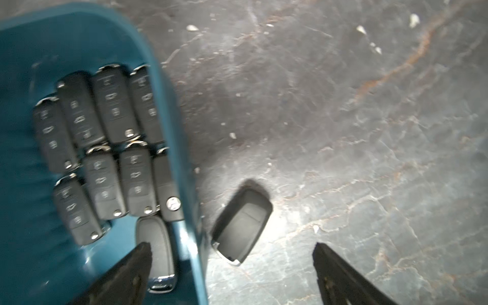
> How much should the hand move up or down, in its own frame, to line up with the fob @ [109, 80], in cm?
Move 7.3 centimetres up.
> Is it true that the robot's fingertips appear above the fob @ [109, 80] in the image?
No.
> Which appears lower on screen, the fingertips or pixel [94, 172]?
The fingertips are lower in the picture.
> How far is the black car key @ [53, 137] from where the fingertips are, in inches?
Roughly 7.7 inches.
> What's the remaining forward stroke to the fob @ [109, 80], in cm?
Roughly 10.3 centimetres.
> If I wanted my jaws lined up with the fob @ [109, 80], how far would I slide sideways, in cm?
About 11.6 centimetres to the left, I think.
